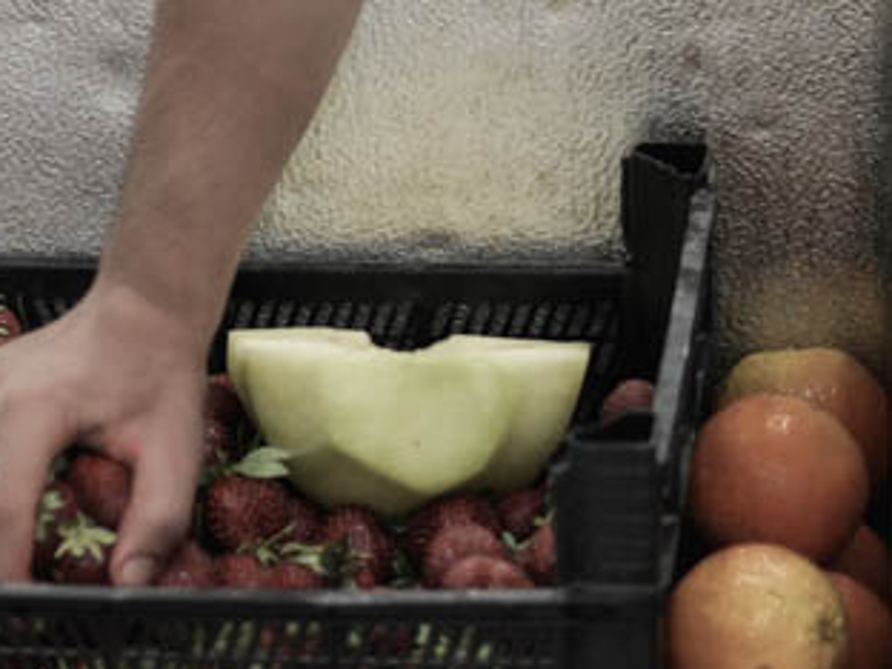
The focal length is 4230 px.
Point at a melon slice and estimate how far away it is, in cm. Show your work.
Position in the image: (407, 410)
Endpoints: (241, 398), (573, 418)
Apparent span = sqrt((573 - 241)**2 + (418 - 398)**2) = 333 px
Actual span ~ 13.1 cm
Distance = focal length * actual span / apparent span = 4230 * 13.1 / 333 = 166.4 cm
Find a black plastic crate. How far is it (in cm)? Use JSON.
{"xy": [121, 653], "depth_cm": 153.5}
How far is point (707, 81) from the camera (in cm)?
176.9
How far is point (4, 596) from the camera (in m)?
1.522
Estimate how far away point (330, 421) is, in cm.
166.1
